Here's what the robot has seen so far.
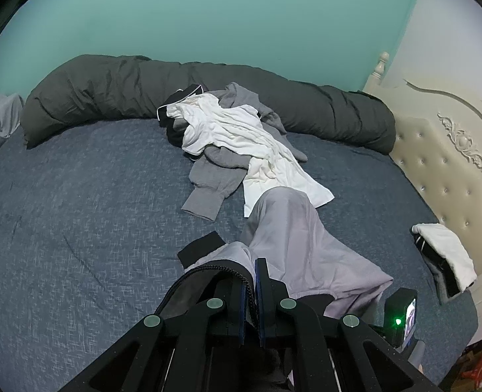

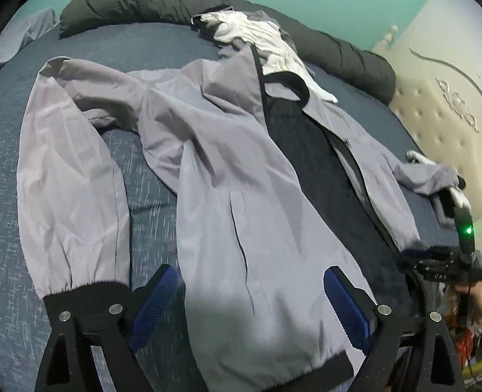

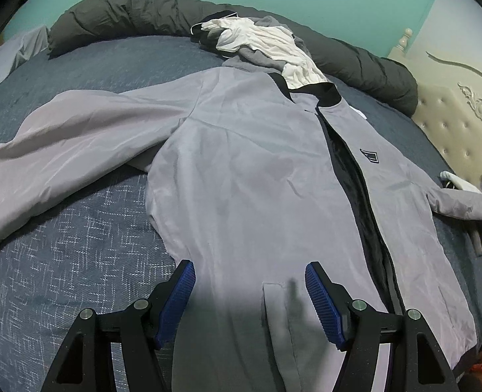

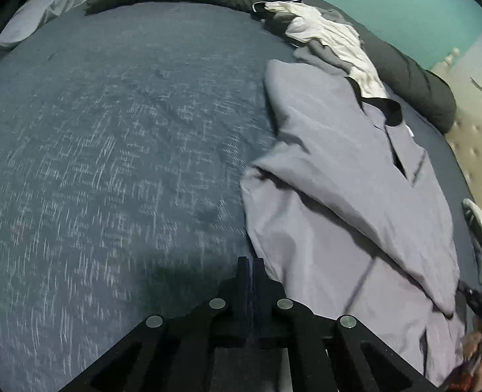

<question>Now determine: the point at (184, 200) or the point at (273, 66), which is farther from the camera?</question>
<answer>The point at (273, 66).</answer>
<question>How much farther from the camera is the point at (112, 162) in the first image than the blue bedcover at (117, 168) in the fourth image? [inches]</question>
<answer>13.0 inches.</answer>
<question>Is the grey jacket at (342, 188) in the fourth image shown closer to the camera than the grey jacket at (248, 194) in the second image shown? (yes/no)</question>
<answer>Yes.</answer>
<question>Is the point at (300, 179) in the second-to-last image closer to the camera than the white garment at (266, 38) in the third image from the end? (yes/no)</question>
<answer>Yes.</answer>
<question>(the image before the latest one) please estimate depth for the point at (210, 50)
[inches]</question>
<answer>About 18.8 inches.</answer>
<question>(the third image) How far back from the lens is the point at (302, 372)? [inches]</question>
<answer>About 3.7 inches.</answer>
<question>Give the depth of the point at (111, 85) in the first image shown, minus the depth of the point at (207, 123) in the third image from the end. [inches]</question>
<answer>11.4 inches.</answer>
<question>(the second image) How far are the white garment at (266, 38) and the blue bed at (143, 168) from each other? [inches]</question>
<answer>About 24.2 inches.</answer>
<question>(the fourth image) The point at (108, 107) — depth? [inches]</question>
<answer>About 6.5 inches.</answer>
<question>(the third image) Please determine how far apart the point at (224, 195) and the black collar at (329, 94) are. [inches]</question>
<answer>About 14.9 inches.</answer>
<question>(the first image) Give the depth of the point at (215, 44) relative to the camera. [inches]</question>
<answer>About 29.6 inches.</answer>
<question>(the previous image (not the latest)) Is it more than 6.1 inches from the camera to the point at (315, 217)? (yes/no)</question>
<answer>Yes.</answer>
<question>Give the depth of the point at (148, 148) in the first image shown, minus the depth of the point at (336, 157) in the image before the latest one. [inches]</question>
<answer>10.3 inches.</answer>
